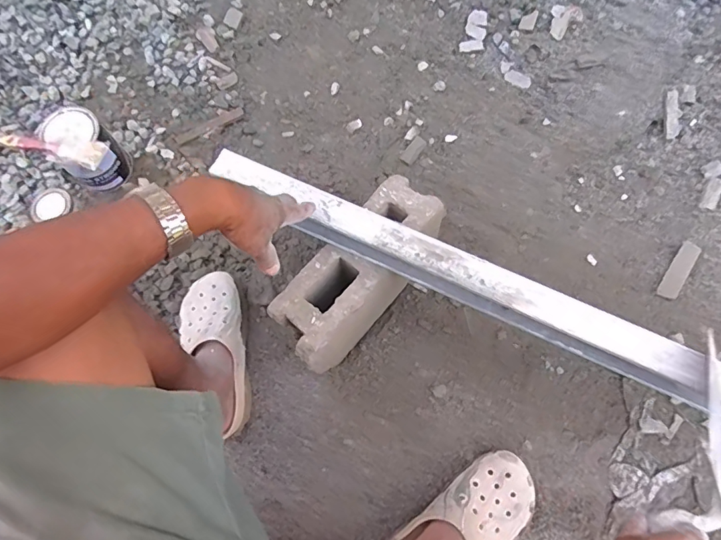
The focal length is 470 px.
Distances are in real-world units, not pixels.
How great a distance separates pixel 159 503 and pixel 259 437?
1.238ft

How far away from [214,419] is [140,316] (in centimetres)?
13.4

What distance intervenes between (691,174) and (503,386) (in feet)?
1.77

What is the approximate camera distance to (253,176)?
63.7cm

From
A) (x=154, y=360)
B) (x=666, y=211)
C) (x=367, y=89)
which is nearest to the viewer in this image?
(x=154, y=360)

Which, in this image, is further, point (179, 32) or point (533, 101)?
point (179, 32)

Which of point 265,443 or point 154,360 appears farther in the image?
point 265,443

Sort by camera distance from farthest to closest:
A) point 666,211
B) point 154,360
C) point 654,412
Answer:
point 666,211, point 654,412, point 154,360

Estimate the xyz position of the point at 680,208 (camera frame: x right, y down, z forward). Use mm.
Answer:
(575, -111, 850)

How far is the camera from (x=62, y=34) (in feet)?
3.50

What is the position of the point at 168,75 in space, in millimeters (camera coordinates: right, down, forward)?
(-417, -423, 1026)

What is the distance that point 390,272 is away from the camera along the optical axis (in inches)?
26.49

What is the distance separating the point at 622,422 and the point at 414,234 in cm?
46.9

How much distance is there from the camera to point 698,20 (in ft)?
2.99

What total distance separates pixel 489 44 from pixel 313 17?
1.281 ft

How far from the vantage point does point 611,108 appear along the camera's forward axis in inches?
35.30

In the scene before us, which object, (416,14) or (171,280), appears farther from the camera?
(416,14)

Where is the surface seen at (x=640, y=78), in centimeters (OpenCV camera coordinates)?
(52.9, -36.3, 89.3)

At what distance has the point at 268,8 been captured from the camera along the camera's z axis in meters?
1.07

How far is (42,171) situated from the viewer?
3.151 ft

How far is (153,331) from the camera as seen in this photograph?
20.47 inches

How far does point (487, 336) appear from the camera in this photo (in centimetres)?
80.2

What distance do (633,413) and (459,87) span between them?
0.67m
